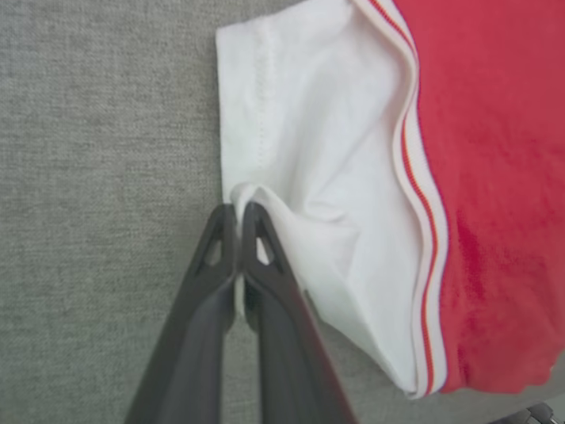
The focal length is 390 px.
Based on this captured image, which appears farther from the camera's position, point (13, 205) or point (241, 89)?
point (241, 89)

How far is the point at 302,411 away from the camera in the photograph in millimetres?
61

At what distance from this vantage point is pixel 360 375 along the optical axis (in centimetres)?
16.0

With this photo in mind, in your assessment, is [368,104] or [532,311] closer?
[368,104]

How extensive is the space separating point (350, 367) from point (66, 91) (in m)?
0.141

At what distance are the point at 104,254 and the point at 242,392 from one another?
0.069 meters

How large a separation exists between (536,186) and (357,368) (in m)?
0.116

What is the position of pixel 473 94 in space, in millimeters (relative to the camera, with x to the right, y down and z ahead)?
(80, -50, 173)

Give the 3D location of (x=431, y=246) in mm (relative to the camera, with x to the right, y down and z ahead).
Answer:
(56, 13, 158)

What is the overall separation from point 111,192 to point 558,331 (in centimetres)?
18.3

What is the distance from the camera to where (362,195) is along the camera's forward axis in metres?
0.146

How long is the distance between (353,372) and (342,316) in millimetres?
33

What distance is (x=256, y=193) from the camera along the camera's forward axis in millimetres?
105

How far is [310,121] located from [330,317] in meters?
0.068

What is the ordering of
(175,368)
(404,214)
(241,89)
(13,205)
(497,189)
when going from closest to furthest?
(175,368) < (13,205) < (241,89) < (404,214) < (497,189)

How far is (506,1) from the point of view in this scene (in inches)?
7.30

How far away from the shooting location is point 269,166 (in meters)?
0.127

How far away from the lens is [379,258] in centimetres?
14.9

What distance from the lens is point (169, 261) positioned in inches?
4.79

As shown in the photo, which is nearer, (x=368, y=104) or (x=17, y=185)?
(x=17, y=185)

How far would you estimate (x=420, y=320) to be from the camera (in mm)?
155

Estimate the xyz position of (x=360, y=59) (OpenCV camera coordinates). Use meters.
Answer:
(0.026, -0.052, 0.134)

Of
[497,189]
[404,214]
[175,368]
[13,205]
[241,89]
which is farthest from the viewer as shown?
[497,189]
